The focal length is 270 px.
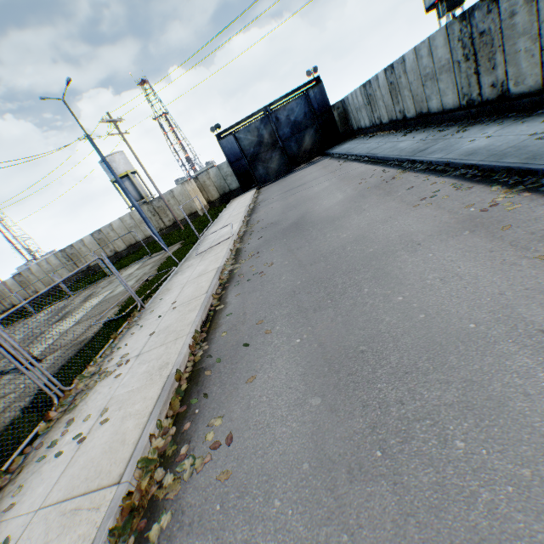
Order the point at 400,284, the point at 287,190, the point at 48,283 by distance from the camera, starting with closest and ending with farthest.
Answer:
the point at 400,284, the point at 287,190, the point at 48,283

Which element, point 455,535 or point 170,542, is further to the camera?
point 170,542

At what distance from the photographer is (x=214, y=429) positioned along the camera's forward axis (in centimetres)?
363

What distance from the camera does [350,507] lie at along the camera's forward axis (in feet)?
7.43

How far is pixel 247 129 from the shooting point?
87.2ft

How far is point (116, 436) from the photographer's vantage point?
4.13 m

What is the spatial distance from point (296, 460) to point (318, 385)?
90 centimetres

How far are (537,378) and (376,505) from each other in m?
1.81

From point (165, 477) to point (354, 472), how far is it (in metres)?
2.35

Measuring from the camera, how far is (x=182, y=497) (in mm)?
3021

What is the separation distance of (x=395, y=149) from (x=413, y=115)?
3.73 m

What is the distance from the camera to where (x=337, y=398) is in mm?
3191

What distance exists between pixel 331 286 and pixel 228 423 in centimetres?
303

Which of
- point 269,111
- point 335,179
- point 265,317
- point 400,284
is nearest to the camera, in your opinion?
point 400,284

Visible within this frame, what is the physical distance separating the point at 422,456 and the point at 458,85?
43.8ft

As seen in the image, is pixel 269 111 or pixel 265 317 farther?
pixel 269 111

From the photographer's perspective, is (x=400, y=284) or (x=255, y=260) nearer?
(x=400, y=284)

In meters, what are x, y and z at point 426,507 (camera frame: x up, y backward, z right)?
(-1.78, -2.06, 1.17)

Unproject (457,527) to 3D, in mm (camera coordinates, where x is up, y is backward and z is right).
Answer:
(-1781, -1896, 1295)

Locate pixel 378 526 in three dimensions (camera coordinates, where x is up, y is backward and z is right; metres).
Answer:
(-1.95, -2.09, 0.82)

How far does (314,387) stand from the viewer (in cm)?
347

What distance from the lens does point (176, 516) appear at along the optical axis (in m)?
2.87

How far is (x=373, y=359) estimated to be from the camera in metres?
3.43
